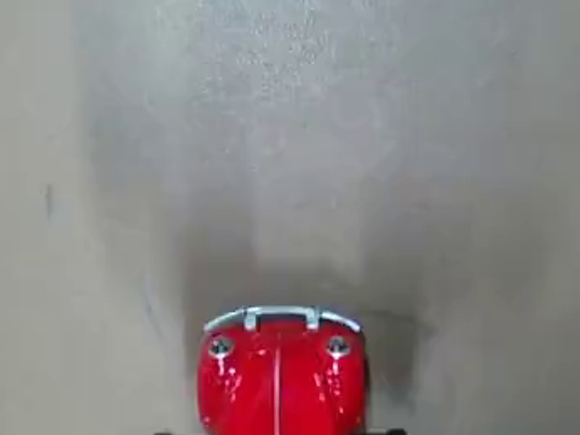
Along the viewing direction, how far away is the spot at pixel <296, 36>?
1: 7.2 in 2: 15.4 in
Answer:
1
What is the depth value of the spot at pixel <157, 94>?
1: 7.4 in 2: 14.7 in
Answer:
1
Need depth of the spot at pixel <229, 29> from the camera.
1: 7.3 in 2: 3.3 in
Answer:
1
Estimate the distance from the camera to the spot at pixel <419, 108>.
1: 7.2 in 2: 11.1 in
Answer:
1
depth from camera for the spot at pixel <123, 118>
1: 7.5 in 2: 3.6 in
Answer:
1
